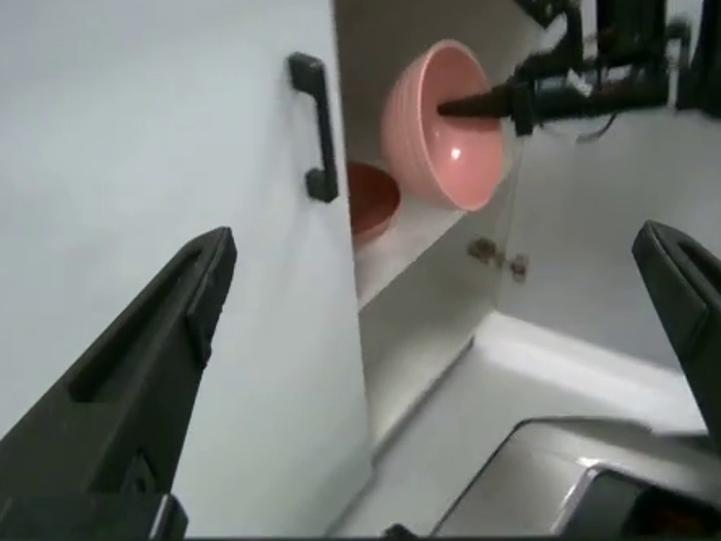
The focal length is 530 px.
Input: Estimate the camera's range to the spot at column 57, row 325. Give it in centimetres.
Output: 26.6
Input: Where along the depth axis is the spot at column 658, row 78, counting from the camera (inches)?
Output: 17.3
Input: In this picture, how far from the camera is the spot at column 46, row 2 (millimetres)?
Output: 214
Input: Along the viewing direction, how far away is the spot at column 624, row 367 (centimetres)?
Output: 93.7
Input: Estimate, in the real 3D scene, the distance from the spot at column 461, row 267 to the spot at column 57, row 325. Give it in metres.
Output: 0.713
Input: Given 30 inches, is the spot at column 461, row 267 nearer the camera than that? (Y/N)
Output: N
